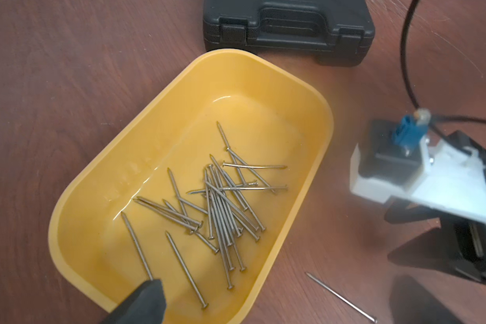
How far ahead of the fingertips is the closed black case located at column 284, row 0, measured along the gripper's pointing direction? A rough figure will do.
33 cm
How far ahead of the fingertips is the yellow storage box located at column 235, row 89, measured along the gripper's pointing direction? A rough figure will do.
27 cm
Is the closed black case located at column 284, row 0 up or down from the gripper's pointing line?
up
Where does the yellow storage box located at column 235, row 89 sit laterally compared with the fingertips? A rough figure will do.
left: 6 cm
